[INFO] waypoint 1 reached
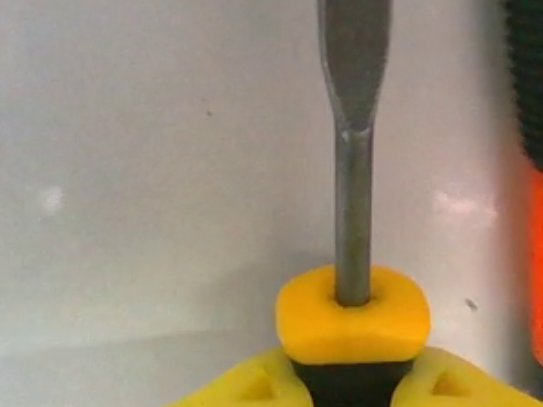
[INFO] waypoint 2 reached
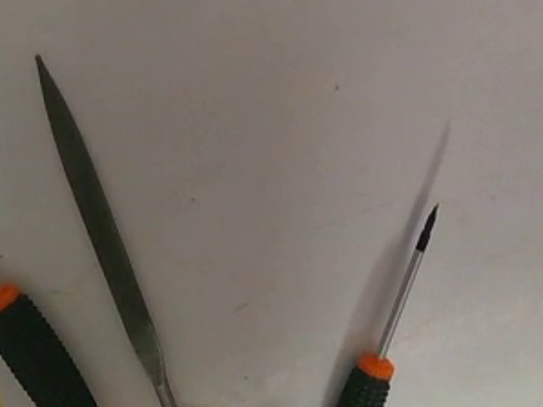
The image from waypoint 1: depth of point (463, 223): 10 cm.
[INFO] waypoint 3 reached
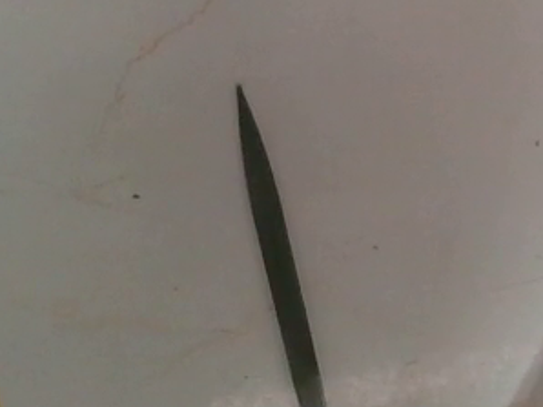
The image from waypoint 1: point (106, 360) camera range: 10 cm.
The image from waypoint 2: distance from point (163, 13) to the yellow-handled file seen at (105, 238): 6 cm.
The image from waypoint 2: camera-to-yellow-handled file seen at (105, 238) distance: 20 cm.
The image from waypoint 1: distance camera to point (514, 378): 11 cm.
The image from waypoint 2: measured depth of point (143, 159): 20 cm.
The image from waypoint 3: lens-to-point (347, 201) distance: 18 cm.
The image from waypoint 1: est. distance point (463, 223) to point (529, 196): 1 cm.
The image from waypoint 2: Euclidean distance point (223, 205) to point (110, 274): 4 cm.
